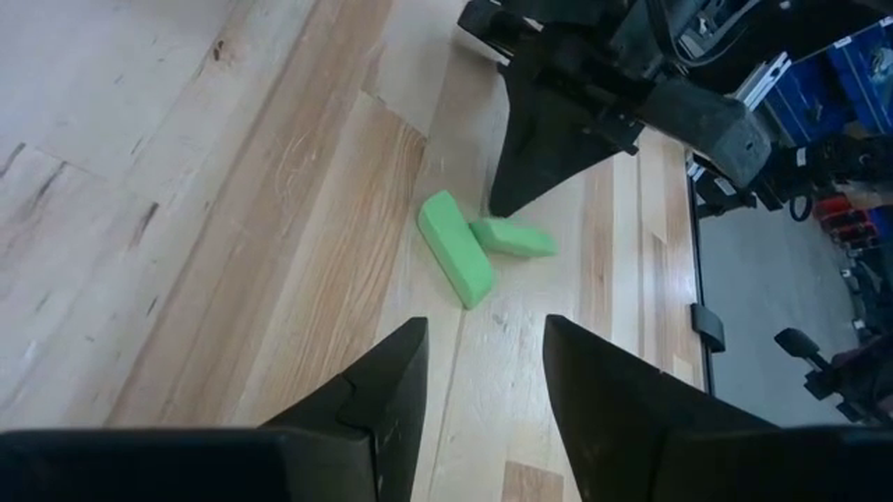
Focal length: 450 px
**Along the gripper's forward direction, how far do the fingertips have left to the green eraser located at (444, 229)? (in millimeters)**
about 118 mm

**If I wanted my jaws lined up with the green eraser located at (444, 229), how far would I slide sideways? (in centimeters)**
left by 1.3 cm

